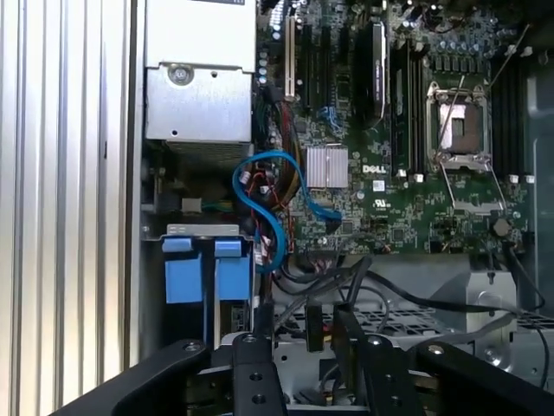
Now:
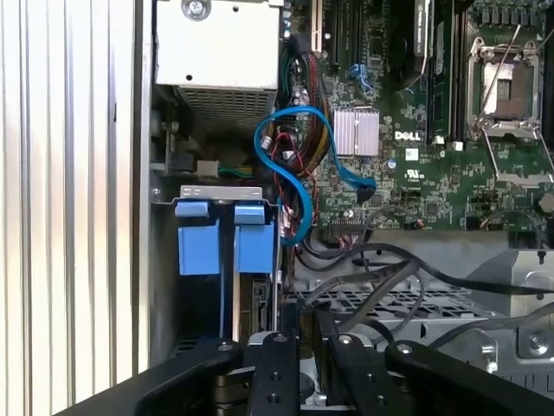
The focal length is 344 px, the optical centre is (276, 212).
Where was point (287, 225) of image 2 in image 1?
[264, 254]
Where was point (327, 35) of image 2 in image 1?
[299, 82]
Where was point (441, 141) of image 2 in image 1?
[404, 174]
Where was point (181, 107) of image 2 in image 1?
[167, 153]
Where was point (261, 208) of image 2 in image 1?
[238, 242]
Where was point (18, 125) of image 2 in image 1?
[13, 163]
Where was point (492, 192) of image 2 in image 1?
[451, 219]
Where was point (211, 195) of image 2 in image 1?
[194, 232]
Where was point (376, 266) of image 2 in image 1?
[349, 289]
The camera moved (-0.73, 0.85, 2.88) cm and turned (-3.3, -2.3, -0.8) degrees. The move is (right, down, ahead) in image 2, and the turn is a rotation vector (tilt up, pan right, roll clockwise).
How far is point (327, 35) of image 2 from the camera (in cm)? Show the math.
Same point in image 1: (299, 82)
Lens distortion: small
With the camera's turn undone = (299, 82) rotated by (3.3, 2.3, 0.8) degrees = (316, 59)
Parallax in y = 59 - 35 = 24 px
Pixels from centre = 59 - 212 = -153 px
Depth = (focal length · move down - pixels from centre · move ahead) / parallax = (344 · 0.85 - (-153) · 2.88) / 24 = (292.4 - (-440.64)) / 24 = 733.04 / 24 = 30.5 cm
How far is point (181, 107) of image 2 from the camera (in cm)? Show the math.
Same point in image 1: (167, 153)
Lens distortion: small
With the camera's turn undone = (167, 153) rotated by (3.3, 2.3, 0.8) degrees = (182, 132)
Parallax in y = 132 - 107 = 25 px
Pixels from centre = 132 - 212 = -80 px
Depth = (focal length · move down - pixels from centre · move ahead) / parallax = (344 · 0.85 - (-80) · 2.88) / 25 = (292.4 - (-230.4)) / 25 = 522.8 / 25 = 20.9 cm
